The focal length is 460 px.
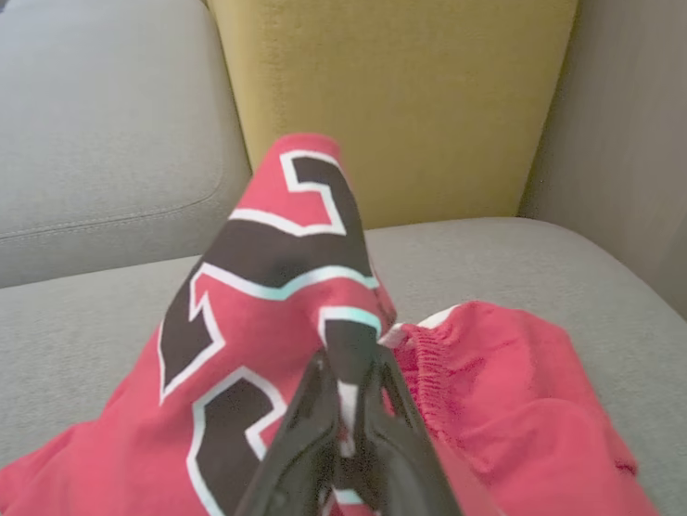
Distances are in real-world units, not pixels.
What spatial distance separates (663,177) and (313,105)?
299 mm

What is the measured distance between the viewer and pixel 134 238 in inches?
19.78

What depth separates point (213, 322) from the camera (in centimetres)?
10.1

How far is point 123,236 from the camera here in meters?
0.499

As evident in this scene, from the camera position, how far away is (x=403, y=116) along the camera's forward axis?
0.446 metres

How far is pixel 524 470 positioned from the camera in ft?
0.627

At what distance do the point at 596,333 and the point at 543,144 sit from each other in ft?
0.902

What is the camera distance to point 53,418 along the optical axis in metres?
0.243

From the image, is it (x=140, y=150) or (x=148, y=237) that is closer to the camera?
(x=148, y=237)

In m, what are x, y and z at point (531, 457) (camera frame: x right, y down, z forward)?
(0.085, 0.089, 0.194)

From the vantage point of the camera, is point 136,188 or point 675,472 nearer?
point 675,472

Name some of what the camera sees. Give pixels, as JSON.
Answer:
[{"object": "garment", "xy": [272, 325]}]

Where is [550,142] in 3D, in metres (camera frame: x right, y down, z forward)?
(0.221, -0.122, 0.507)

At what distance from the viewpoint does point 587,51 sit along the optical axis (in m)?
0.443

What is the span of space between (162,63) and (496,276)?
70.2cm

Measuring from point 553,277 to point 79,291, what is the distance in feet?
1.209

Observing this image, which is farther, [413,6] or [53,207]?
[53,207]

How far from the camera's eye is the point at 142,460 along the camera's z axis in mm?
106
